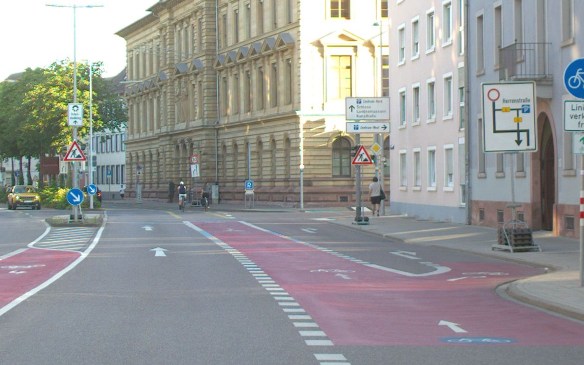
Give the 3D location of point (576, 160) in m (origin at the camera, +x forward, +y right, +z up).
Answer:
(43.73, 7.59, 0.59)

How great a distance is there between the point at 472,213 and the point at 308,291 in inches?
1423

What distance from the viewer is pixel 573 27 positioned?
43928 mm

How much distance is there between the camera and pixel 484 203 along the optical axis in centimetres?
5632

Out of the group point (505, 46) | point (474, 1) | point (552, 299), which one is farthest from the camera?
point (474, 1)

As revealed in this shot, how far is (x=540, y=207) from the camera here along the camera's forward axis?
157 feet

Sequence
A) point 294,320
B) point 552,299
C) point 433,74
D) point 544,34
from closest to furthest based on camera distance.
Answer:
point 294,320
point 552,299
point 544,34
point 433,74

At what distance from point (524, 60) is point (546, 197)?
167 inches

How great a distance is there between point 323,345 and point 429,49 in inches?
2077

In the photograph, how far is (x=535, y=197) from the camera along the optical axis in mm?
48658

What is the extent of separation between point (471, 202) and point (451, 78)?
19.0 ft

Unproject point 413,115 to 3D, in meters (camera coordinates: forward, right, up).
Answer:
(70.57, 5.24, 2.87)

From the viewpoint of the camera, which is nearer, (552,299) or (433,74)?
(552,299)

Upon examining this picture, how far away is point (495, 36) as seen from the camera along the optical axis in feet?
180

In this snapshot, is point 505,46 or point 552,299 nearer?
point 552,299

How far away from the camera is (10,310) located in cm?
1885

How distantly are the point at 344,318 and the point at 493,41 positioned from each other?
37.6 meters

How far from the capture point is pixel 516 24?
52.1 metres

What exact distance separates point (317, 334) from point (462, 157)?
1772 inches

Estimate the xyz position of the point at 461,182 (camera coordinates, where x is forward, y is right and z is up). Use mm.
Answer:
(60820, 6316, 3)

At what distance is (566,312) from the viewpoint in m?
19.7

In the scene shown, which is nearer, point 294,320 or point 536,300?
point 294,320

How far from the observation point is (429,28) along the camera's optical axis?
221ft
